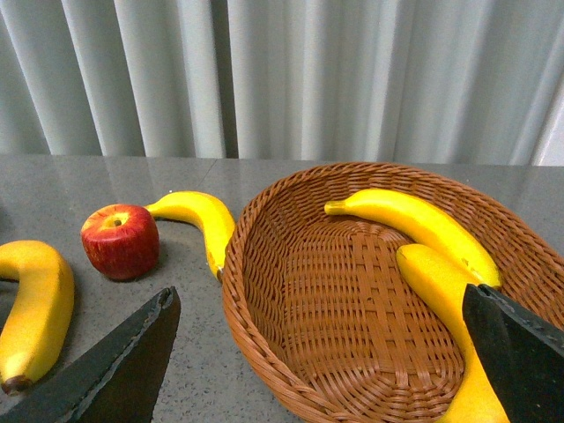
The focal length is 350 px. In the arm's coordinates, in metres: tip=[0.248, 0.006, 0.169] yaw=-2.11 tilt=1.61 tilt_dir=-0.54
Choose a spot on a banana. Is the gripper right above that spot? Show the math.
Banana: pixel (33, 332)
Spot straight below the gripper: below the image
Error right in the image ≈ -0.190 m
Error up in the image ≈ 0.104 m
Image right, in the arm's axes = (cos(yaw), sin(yaw)) = (cos(-2.11), sin(-2.11)) = (-0.513, -0.858)
Image up, in the arm's axes = (-sin(yaw), cos(yaw)) = (0.858, -0.513)
Move = error right × image right + error up × image up = -0.190 × (-0.513, -0.858) + 0.104 × (0.858, -0.513) = (0.187, 0.110) m
New position = tip + move = (0.248, 0.006) + (0.187, 0.110) = (0.435, 0.116) m
Distance to move = √(0.187² + 0.110²) = 0.217 m
Lined up (within 0.02 m)? 0.217 ≥ 0.02, so no
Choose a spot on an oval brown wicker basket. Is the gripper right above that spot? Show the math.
Oval brown wicker basket: pixel (347, 347)
Spot straight below the gripper: below the image
Error right in the image ≈ 0.037 m
Error up in the image ≈ 0.107 m
Image right, in the arm's axes = (cos(yaw), sin(yaw)) = (cos(-2.11), sin(-2.11)) = (-0.513, -0.858)
Image up, in the arm's axes = (-sin(yaw), cos(yaw)) = (0.858, -0.513)
Move = error right × image right + error up × image up = 0.037 × (-0.513, -0.858) + 0.107 × (0.858, -0.513) = (0.073, -0.087) m
New position = tip + move = (0.248, 0.006) + (0.073, -0.087) = (0.321, -0.081) m
Distance to move = √(0.073² + (-0.087)²) = 0.114 m
Lined up (within 0.02 m)? 0.114 ≥ 0.02, so no
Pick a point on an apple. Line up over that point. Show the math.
Apple: pixel (120, 233)
Spot straight below the gripper: below the image
Error right in the image ≈ -0.161 m
Error up in the image ≈ 0.202 m
Image right, in the arm's axes = (cos(yaw), sin(yaw)) = (cos(-2.11), sin(-2.11)) = (-0.513, -0.858)
Image up, in the arm's axes = (-sin(yaw), cos(yaw)) = (0.858, -0.513)
Move = error right × image right + error up × image up = -0.161 × (-0.513, -0.858) + 0.202 × (0.858, -0.513) = (0.256, 0.035) m
New position = tip + move = (0.248, 0.006) + (0.256, 0.035) = (0.504, 0.041) m
Distance to move = √(0.256² + 0.035²) = 0.258 m
Lined up before the move (within 0.02 m)? 0.258 ≥ 0.02, so no
